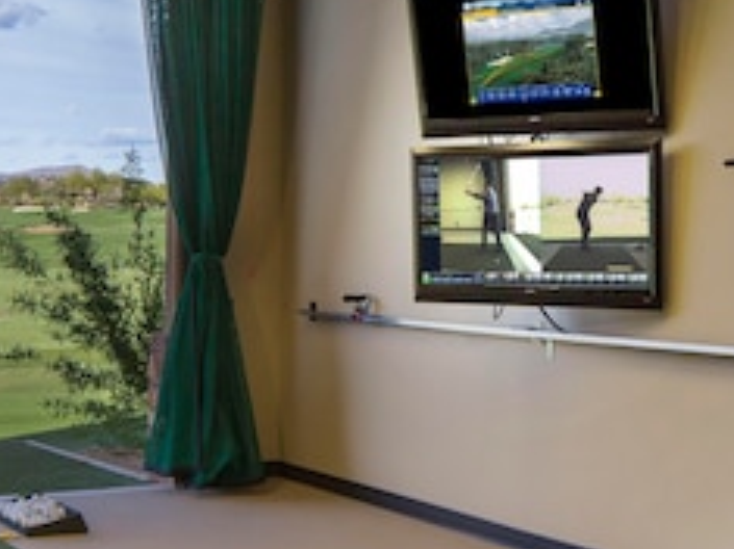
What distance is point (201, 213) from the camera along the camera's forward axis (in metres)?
6.91

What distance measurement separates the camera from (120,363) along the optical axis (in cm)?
722

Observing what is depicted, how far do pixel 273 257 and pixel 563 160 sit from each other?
6.86 ft

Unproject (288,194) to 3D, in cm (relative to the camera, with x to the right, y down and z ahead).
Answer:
(-39, -40, 731)

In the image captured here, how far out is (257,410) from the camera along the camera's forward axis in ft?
23.9

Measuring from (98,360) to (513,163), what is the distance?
8.22 ft

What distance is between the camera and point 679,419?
5328mm

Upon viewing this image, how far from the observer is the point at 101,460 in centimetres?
727

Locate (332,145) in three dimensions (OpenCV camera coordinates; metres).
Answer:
(-0.17, -0.61, 6.99)

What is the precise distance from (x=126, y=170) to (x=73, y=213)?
1.14 feet

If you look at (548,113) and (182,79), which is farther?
(182,79)

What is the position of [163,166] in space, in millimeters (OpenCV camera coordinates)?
(-972, -519, 6942)

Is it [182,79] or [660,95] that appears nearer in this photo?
[660,95]

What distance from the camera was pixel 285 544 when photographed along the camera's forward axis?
5827 millimetres

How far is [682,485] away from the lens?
5312mm

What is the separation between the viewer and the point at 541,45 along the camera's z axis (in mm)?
5554

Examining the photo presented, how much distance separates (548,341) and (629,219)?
649 mm

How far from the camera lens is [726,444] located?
5153mm

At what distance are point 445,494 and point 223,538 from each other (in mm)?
1013

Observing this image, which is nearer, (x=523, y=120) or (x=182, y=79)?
(x=523, y=120)

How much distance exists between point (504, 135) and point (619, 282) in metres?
0.81
